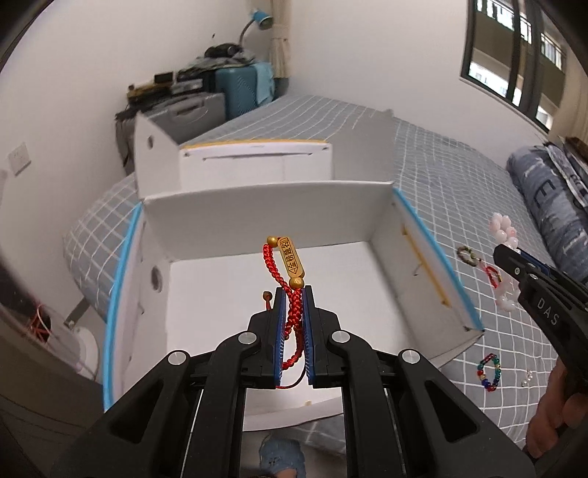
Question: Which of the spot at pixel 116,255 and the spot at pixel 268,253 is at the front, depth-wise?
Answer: The spot at pixel 268,253.

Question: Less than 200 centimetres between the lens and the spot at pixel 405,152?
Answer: Yes.

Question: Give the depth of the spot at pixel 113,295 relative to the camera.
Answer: 14.5 centimetres.

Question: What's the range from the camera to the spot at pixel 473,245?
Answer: 42.0 centimetres.

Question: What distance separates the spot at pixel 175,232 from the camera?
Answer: 27.0 centimetres.

